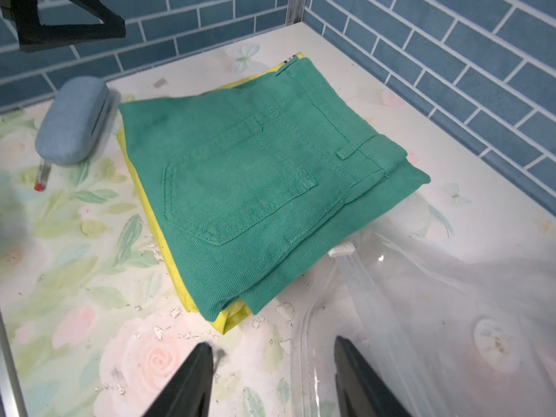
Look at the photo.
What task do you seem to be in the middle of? It looks like folded clothes are being packed into a clear plastic bag.
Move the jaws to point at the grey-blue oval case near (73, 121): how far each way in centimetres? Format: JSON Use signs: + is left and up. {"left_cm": 27.6, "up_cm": 5.2}
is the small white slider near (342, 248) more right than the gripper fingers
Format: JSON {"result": true}
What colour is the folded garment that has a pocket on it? The folded garment with the pocket is green.
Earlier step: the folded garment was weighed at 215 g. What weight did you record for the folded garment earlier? The recorded weight was 215 g.
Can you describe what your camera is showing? A folded green garment lies on top of something yellow on a floral-patterned surface, with a clear plastic bag, a small rounded case and blue brick-patterned walls around it, and dark gripper tips at the edge of the view.
